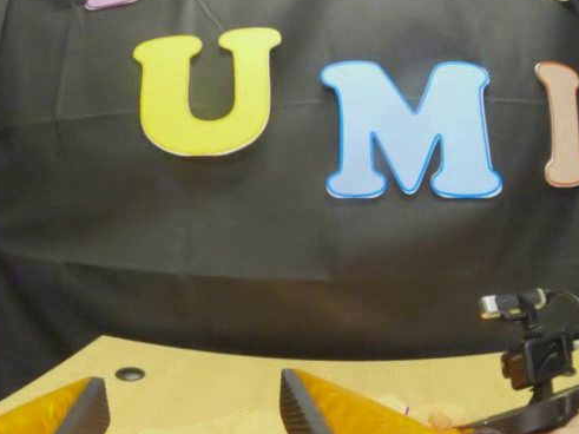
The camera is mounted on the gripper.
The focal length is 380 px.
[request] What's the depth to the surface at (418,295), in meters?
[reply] 0.762 m, roughly.
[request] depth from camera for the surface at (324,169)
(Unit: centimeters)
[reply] Close to 80.2 cm.
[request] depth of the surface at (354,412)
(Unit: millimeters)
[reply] Looks like 116 mm.
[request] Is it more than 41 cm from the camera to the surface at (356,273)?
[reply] yes
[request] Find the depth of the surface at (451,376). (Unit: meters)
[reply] Close to 0.655 m.
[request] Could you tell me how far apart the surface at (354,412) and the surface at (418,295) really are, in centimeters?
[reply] 70.3 cm
